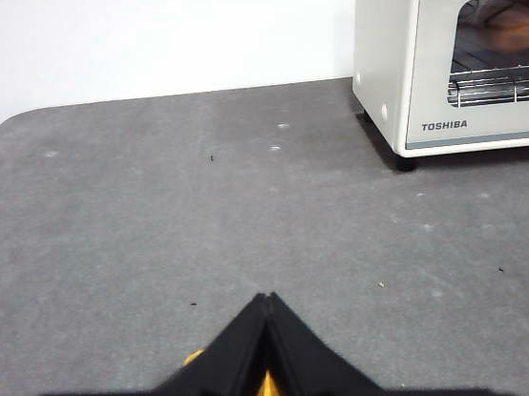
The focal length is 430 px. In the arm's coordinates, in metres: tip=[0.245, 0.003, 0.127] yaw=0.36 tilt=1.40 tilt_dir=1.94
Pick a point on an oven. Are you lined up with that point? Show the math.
Oven: pixel (459, 67)
Where the gripper would land if lowered straight down: below the picture
Gap right in the picture ≈ 0.164 m
Gap up in the picture ≈ 0.291 m
Picture right, in the arm's axes = (cos(yaw), sin(yaw)) = (cos(0.36), sin(0.36)) = (0.936, 0.352)
Picture up, in the arm's axes = (-sin(yaw), cos(yaw)) = (-0.352, 0.936)
Move = gap right × picture right + gap up × picture up = 0.164 × (0.936, 0.352) + 0.291 × (-0.352, 0.936) = (0.051, 0.330) m
Goal = tip + move = (0.245, 0.003) + (0.051, 0.330) = (0.296, 0.333) m
Length of the move = √(0.051² + 0.330²) = 0.334 m
Lined up (within 0.02 m)? 0.334 ≥ 0.02, so no
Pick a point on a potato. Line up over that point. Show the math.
Potato: pixel (516, 31)
Where the gripper would land if lowered straight down: below the picture
Gap right in the picture ≈ 0.206 m
Gap up in the picture ≈ 0.292 m
Picture right, in the arm's axes = (cos(yaw), sin(yaw)) = (cos(0.36), sin(0.36)) = (0.936, 0.352)
Picture up, in the arm's axes = (-sin(yaw), cos(yaw)) = (-0.352, 0.936)
Move = gap right × picture right + gap up × picture up = 0.206 × (0.936, 0.352) + 0.292 × (-0.352, 0.936) = (0.090, 0.346) m
Goal = tip + move = (0.245, 0.003) + (0.090, 0.346) = (0.335, 0.349) m
Length of the move = √(0.090² + 0.346²) = 0.358 m
Lined up before the move (within 0.02 m)? 0.358 ≥ 0.02, so no
